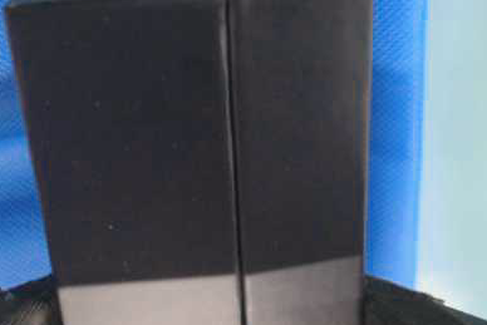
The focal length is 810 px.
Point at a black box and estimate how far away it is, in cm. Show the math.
Pixel: (121, 260)
Opposite edges: (49, 249), (235, 239)
Apparent size = sqrt((235 - 49)**2 + (249 - 239)**2) = 186 px
Actual size ~ 3.0 cm
Depth = focal length * actual size / apparent size = 810 * 3.0 / 186 = 13.1 cm
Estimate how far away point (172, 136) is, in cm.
12.2
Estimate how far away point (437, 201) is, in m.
0.229
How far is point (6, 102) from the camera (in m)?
0.217
